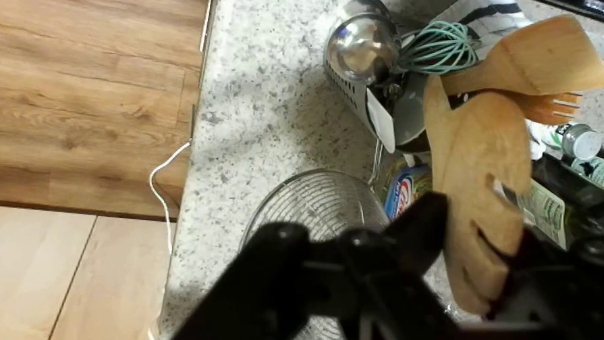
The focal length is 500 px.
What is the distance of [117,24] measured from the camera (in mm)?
1363

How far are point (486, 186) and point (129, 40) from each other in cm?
140.1

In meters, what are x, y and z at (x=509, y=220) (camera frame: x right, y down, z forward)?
(0.053, 0.013, 0.122)

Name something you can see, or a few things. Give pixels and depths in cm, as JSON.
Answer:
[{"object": "countertop", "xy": [274, 96], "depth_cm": 60.5}]

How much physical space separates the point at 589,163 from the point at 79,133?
131.1 centimetres

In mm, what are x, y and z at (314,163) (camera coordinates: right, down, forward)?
(17, -9, 652)

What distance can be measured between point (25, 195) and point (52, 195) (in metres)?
0.067

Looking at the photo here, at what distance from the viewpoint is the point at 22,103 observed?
141.6 cm

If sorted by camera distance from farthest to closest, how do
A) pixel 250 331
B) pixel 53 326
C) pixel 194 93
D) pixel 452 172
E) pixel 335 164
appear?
pixel 194 93
pixel 53 326
pixel 335 164
pixel 452 172
pixel 250 331

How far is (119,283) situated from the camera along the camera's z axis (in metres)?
1.224

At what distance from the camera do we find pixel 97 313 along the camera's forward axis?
1.114 metres

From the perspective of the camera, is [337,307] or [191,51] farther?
[191,51]

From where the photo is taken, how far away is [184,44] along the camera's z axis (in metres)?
1.411

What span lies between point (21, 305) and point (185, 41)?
752 millimetres

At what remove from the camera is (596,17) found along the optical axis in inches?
24.15

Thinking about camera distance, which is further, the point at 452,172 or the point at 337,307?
the point at 452,172

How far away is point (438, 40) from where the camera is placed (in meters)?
0.376

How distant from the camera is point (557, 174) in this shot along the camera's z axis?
2.124ft
